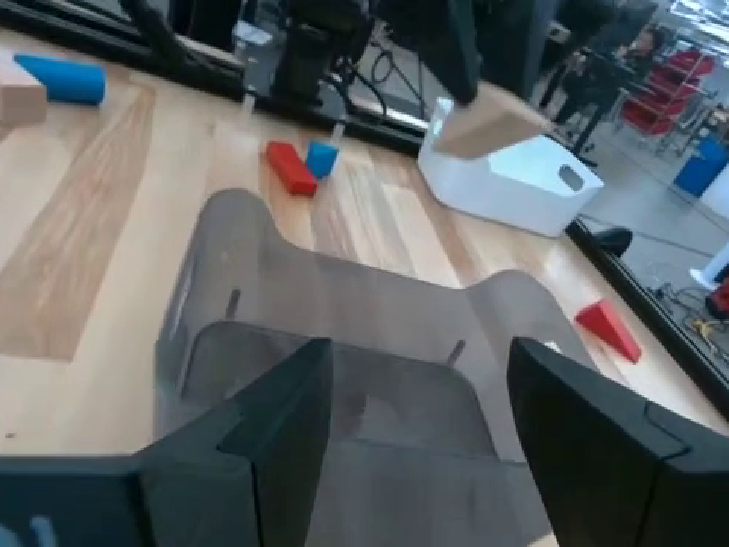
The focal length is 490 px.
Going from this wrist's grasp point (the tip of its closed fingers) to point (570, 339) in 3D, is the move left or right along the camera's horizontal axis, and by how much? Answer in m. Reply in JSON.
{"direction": "right", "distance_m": 0.097}

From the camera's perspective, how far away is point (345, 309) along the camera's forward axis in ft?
1.00

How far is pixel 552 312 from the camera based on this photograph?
0.28 meters

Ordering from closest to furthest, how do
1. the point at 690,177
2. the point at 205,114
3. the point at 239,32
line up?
the point at 205,114
the point at 239,32
the point at 690,177

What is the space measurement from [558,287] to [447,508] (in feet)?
1.19

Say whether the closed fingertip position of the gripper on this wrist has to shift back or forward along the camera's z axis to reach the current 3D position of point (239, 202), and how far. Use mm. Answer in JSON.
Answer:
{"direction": "forward", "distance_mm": 130}

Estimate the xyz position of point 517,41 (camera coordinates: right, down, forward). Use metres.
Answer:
(0.081, -0.123, 0.259)

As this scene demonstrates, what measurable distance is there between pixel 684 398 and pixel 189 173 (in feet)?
1.50

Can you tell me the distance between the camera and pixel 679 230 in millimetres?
4339

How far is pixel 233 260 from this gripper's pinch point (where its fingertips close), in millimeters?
172

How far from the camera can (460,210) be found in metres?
0.55

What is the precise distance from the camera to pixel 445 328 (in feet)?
1.02

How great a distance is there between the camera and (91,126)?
1.311 feet

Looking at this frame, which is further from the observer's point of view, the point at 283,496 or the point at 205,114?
the point at 205,114

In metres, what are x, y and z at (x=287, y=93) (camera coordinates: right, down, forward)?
(-0.088, -0.207, 0.570)

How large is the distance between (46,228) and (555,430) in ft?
1.01

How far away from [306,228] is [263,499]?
349mm

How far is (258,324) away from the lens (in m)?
0.29

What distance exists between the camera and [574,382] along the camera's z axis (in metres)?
0.08

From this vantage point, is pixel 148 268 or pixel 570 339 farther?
pixel 148 268

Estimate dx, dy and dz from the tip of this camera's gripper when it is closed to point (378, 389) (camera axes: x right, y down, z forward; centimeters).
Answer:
(-0.5, 4.9, 18.0)

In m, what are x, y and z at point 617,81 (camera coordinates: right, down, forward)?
(2.302, -1.749, 4.408)

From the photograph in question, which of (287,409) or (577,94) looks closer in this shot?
(287,409)

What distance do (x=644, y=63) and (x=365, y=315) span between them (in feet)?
16.80

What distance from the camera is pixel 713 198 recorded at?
4.94m

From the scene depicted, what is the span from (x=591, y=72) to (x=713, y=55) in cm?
136.7

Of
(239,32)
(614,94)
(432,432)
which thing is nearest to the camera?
(432,432)
